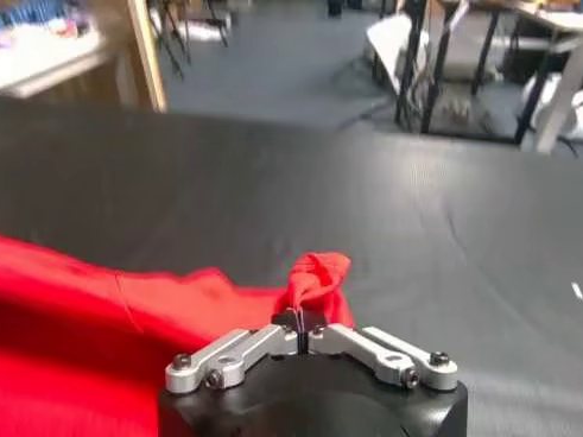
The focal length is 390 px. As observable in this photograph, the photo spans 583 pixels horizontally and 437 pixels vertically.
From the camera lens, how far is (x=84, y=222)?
0.37m

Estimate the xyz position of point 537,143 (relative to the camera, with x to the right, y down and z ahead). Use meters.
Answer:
(0.907, -0.278, 1.465)

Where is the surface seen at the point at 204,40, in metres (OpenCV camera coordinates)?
(-0.923, -1.882, 4.134)

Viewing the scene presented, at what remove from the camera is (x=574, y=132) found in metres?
2.23

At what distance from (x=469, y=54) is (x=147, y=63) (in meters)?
3.29

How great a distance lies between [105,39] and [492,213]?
3.436 ft

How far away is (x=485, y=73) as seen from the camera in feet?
10.56

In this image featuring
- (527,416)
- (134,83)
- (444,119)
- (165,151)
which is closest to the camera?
(527,416)

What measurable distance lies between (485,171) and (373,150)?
0.13m

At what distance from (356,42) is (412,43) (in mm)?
2381

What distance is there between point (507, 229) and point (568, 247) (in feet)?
0.16

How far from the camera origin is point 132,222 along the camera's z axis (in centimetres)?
37.2

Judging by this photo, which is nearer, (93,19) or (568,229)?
(568,229)

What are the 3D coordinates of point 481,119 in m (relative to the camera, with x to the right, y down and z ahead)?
(1.237, -0.645, 2.584)

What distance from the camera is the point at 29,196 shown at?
0.40 metres

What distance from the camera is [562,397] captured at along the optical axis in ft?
0.80

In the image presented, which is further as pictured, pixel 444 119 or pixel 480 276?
pixel 444 119

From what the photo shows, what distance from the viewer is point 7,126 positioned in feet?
1.77

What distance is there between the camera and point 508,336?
278mm

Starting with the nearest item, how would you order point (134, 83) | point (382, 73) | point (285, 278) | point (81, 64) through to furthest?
point (285, 278), point (81, 64), point (134, 83), point (382, 73)

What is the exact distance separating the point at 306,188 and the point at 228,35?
14.620 ft

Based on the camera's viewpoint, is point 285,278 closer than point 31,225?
Yes

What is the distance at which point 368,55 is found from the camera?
351.7 cm
